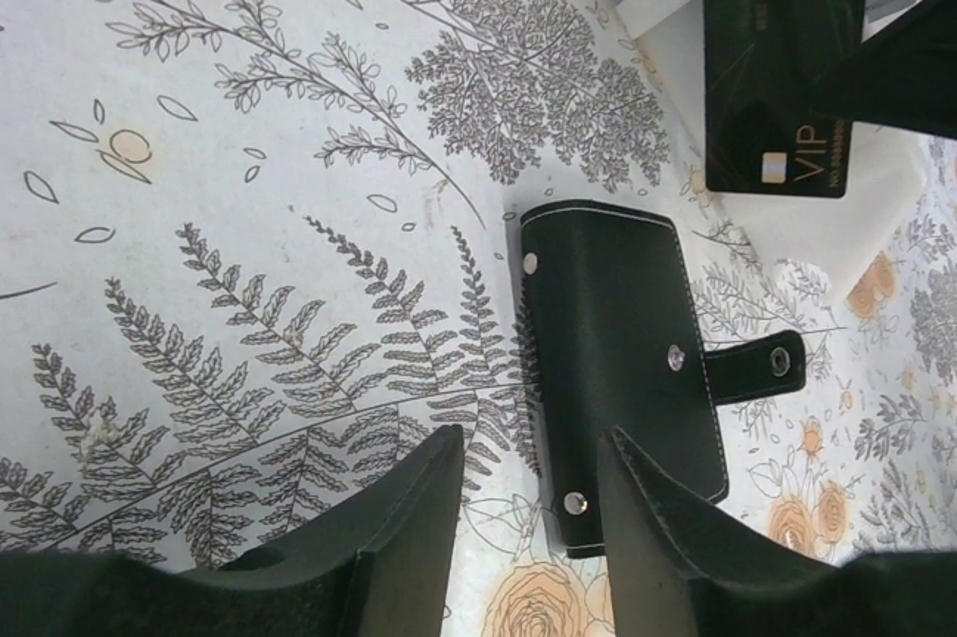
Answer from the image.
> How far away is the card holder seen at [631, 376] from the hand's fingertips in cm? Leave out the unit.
5.8
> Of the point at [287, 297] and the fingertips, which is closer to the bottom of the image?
the fingertips
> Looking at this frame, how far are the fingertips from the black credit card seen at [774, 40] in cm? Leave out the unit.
16.8
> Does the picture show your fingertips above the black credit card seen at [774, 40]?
no
